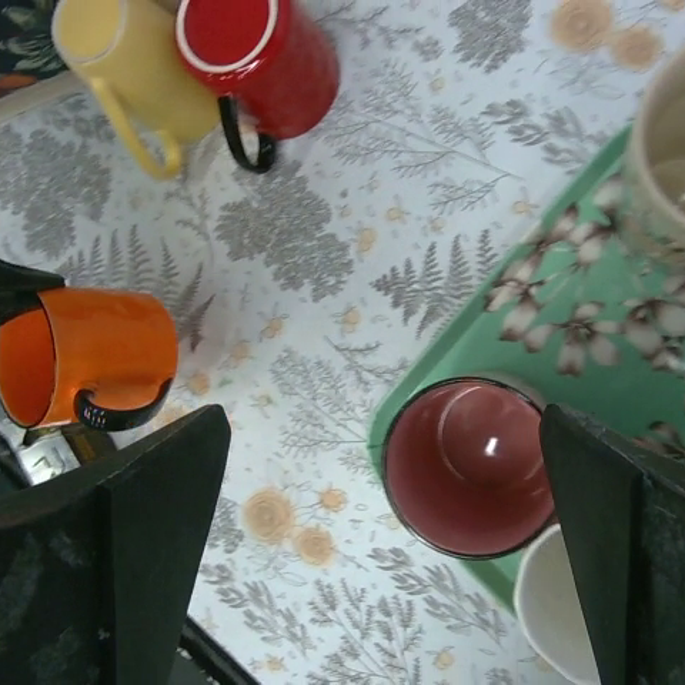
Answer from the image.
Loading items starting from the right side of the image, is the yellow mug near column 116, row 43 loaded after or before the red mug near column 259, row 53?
after
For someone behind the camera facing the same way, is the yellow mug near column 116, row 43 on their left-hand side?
yes
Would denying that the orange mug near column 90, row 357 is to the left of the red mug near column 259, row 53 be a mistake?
yes
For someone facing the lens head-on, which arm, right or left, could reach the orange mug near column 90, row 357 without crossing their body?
right
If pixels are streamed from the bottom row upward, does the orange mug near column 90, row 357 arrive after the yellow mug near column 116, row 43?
no
